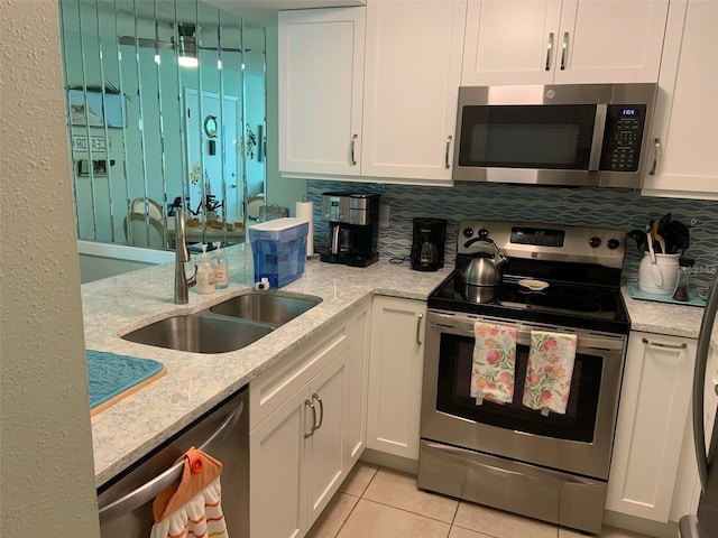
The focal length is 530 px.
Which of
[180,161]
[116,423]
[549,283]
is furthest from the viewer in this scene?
[180,161]

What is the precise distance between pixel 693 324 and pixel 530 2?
1.38m

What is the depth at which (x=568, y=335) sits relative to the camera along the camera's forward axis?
201 cm

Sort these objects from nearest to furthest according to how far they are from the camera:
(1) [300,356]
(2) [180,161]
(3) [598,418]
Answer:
(1) [300,356]
(3) [598,418]
(2) [180,161]

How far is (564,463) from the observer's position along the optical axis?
2.15m

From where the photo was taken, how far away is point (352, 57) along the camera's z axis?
243 cm

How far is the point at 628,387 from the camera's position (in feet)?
6.70

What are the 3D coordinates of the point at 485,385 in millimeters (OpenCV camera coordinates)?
(501, 461, 2121)

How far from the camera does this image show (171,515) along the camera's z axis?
3.84 ft

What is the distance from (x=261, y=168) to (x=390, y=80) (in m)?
1.11

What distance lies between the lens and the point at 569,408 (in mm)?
2096

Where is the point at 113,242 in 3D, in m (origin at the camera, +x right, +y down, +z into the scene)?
(-1.85, -0.20, 4.04)

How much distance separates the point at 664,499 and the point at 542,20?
6.39ft

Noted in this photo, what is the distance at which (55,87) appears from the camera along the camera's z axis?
55 cm

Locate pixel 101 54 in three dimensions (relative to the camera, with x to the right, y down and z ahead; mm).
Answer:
(-1875, -1564, 3891)

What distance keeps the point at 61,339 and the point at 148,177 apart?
3.71m

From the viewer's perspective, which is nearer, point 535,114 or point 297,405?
point 297,405

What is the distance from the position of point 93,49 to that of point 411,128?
300 cm

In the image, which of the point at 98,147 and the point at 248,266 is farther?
the point at 98,147

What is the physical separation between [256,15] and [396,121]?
0.91 metres

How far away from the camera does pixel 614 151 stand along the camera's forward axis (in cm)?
206

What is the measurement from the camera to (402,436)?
247cm

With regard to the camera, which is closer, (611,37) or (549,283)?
(611,37)
